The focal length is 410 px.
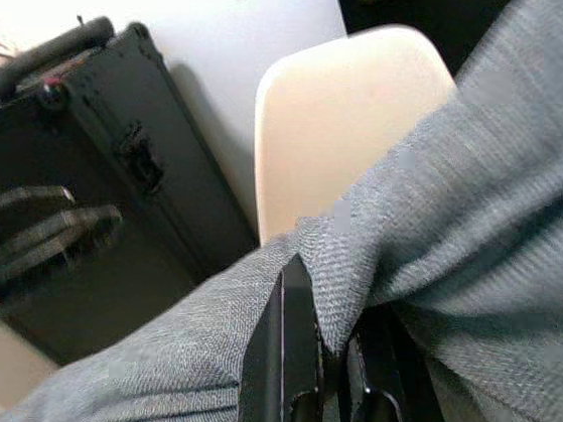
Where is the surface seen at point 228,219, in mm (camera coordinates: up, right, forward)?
(-17, -118, 919)

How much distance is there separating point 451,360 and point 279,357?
0.119ft

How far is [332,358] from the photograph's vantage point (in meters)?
0.075

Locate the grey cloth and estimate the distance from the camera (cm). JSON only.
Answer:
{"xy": [466, 206], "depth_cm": 6.3}

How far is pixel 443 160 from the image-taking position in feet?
0.208

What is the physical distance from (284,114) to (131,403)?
413mm

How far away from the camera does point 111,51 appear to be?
643 millimetres

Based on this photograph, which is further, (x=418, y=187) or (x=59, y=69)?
(x=59, y=69)

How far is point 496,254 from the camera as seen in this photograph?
0.216 feet

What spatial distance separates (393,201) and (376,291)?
0.058ft

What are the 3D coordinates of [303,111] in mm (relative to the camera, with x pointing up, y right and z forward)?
(117, 27, 479)

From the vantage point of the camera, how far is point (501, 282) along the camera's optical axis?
67 mm

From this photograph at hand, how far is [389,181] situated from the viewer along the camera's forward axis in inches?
2.78

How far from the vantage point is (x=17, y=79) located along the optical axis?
1.853 feet

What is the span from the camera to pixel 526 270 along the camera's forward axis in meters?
0.064

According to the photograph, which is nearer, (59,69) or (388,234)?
(388,234)

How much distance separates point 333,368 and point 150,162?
0.623m

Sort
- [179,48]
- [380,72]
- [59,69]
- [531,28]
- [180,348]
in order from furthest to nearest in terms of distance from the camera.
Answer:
[179,48]
[59,69]
[380,72]
[180,348]
[531,28]
